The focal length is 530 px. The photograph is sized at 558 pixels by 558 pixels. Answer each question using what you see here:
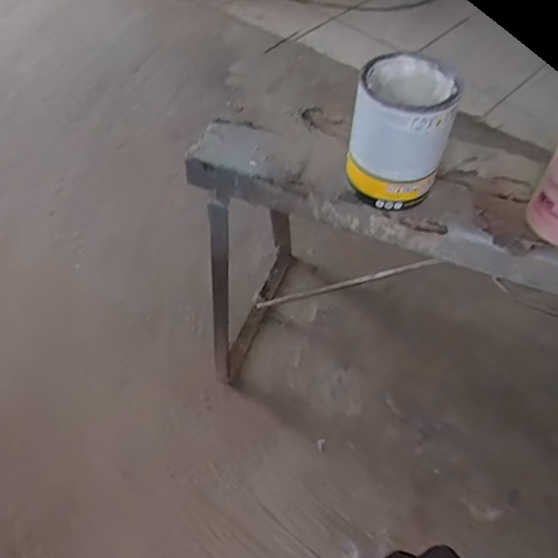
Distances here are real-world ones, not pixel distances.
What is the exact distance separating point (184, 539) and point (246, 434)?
0.593 ft

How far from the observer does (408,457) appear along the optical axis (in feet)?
2.92

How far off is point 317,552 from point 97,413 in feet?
1.35

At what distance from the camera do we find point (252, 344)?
100.1cm

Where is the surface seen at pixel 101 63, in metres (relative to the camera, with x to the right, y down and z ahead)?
(-0.460, -0.559, 1.385)

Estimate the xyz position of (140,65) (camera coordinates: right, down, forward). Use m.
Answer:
(-0.363, -0.562, 1.403)

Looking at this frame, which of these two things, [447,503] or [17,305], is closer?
[447,503]

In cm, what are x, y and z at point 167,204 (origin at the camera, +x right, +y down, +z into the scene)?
(-23.9, -15.9, 114.1)

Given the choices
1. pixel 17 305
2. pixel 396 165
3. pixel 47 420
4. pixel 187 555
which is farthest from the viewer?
pixel 17 305

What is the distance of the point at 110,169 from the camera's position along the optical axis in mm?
1158

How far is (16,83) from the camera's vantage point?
1.42 meters

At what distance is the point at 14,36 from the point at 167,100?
0.54m

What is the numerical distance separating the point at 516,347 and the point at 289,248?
0.47 metres

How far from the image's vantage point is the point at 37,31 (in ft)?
5.10

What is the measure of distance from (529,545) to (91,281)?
34.00 inches

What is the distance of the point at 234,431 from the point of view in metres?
0.89

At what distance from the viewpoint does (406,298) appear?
1.04 m

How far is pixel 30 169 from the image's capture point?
1.23 metres

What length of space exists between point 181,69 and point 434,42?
72.7 centimetres

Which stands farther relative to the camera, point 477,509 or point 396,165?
point 477,509

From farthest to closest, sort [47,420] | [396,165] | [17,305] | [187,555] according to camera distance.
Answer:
[17,305]
[47,420]
[187,555]
[396,165]

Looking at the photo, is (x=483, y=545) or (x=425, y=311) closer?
(x=483, y=545)

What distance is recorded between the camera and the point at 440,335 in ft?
3.52
